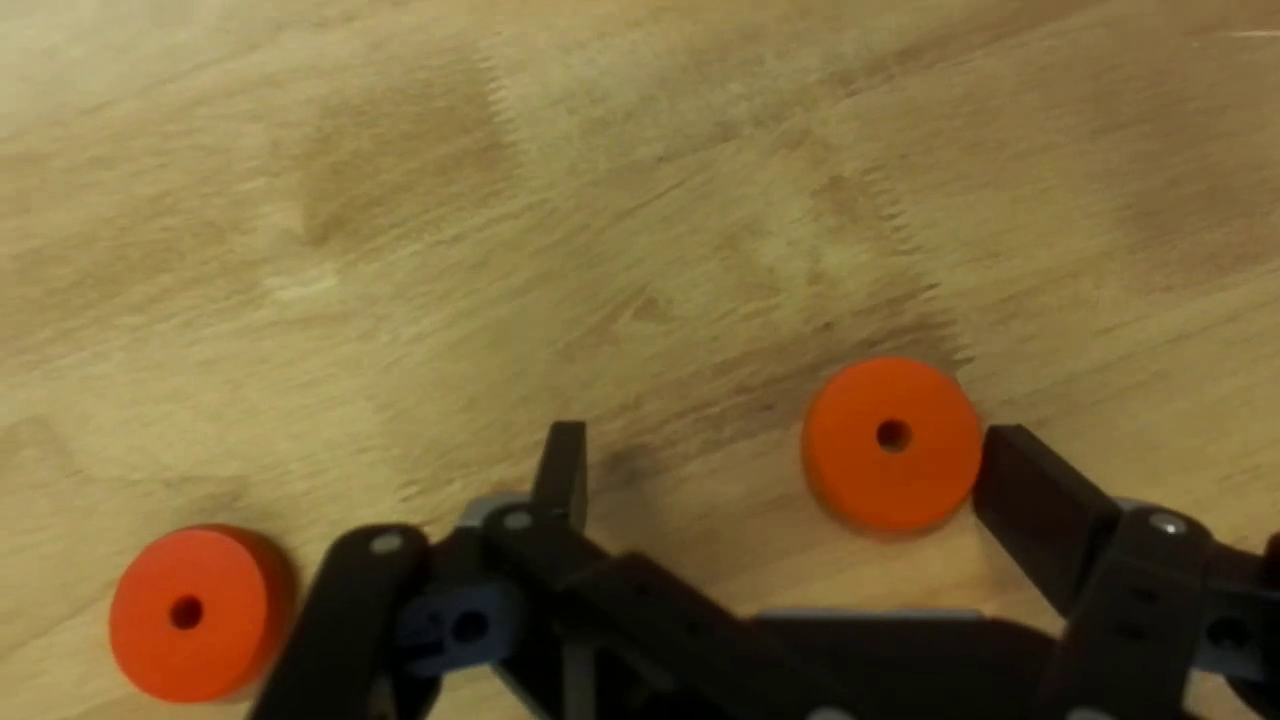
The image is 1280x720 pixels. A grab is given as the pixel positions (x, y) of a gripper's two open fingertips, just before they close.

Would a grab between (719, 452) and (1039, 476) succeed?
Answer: Yes

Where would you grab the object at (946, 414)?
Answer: [[818, 330], [939, 574]]

